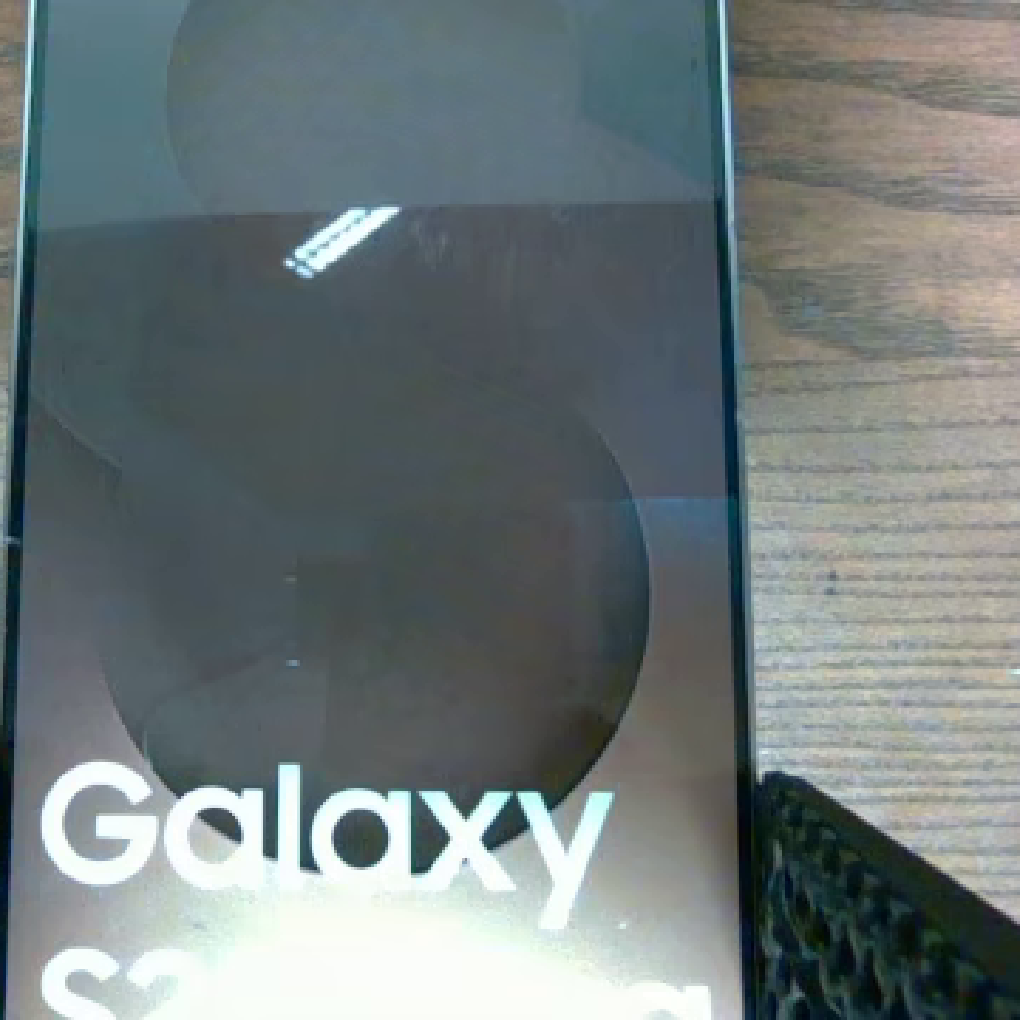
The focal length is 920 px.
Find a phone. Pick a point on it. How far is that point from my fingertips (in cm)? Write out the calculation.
Where the fingertips would meet: pixel (369, 837), depth ≈ 9.5 cm
Phone: pixel (375, 667), depth ≈ 9.1 cm
Ahead = object depth - fingertip depth = 9.1 - 9.5 = -0.4 cm
Right of the fingertips ≈ 0.1 cm
Down from the fingertips ≈ -1.8 cm
Straight-line distance = √(ahead² + right² + down²) = √((-0.4)² + 0.1² + (-1.8)²) = 1.8 cm
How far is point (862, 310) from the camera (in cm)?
13.4
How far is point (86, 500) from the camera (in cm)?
9.1
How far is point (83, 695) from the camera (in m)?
0.092
